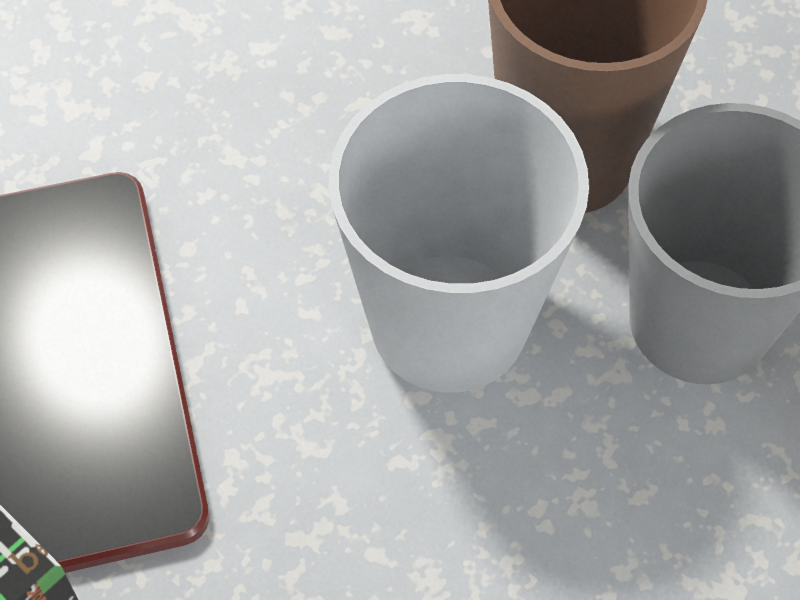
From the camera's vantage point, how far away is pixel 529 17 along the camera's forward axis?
55.5 cm

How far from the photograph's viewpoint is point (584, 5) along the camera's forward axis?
55.9 cm

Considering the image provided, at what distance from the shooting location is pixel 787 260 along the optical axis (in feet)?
1.765

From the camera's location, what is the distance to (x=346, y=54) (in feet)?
2.021

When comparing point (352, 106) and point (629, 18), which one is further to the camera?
point (352, 106)

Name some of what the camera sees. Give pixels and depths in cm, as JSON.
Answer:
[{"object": "cup", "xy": [596, 91], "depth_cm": 50.2}]

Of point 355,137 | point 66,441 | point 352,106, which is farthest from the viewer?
point 352,106

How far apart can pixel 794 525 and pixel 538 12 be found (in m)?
0.191

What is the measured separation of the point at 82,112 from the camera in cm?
60.2

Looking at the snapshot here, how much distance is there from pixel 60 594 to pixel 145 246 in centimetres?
22.7

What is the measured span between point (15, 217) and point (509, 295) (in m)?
0.194

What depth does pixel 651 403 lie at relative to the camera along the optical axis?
54.7 cm

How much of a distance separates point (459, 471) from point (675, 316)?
0.088m

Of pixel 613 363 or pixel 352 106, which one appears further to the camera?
pixel 352 106

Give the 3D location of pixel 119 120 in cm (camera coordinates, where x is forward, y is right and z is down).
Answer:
(60.1, -10.3, -6.6)

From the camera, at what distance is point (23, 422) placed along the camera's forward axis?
533mm

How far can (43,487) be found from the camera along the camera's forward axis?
52.2 centimetres

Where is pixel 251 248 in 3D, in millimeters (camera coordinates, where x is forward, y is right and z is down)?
(575, -52, -18)
